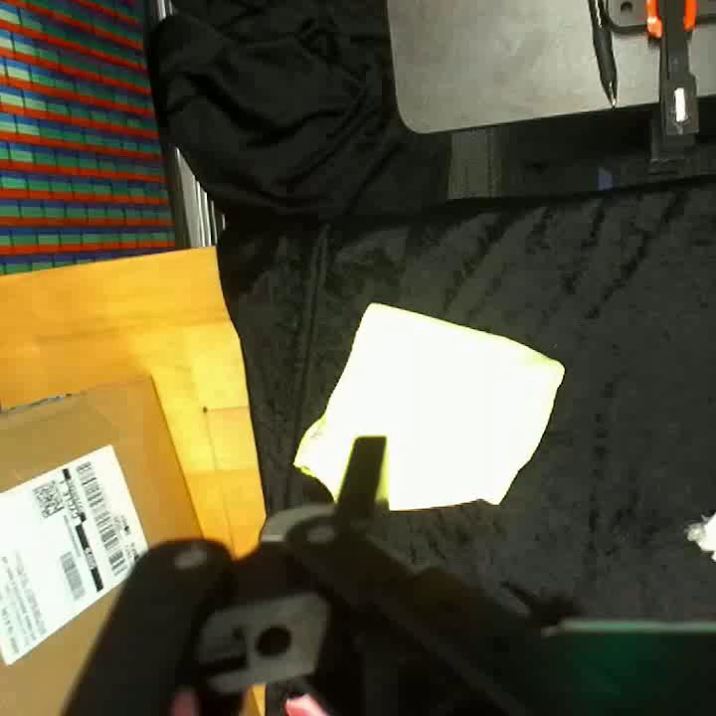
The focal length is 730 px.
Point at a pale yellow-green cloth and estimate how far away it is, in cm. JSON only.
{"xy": [443, 389], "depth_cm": 58.6}
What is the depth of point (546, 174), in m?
1.354
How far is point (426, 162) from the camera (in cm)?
142.3
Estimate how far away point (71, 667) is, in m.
0.499
